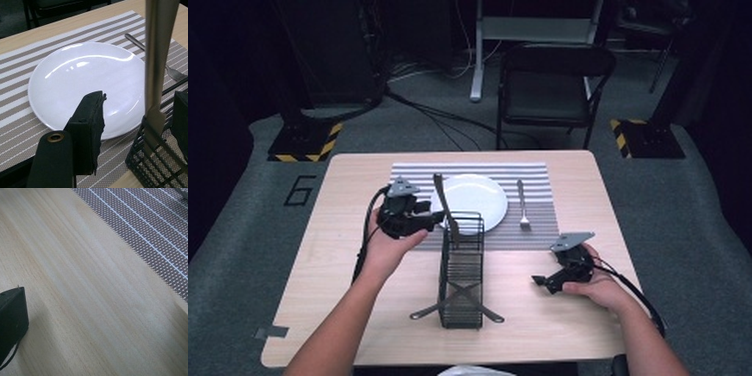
Which of the surface at (36,141) and the surface at (124,19) is at the front, depth-wise?

The surface at (36,141)

Please report the distance between the lens and the surface at (13,128).

Approximately 280 millimetres

If I'm looking through this camera, how far away is the surface at (123,96)?

Approximately 302 millimetres

Give the depth of the surface at (127,101) relative to the camera.

Approximately 296 millimetres

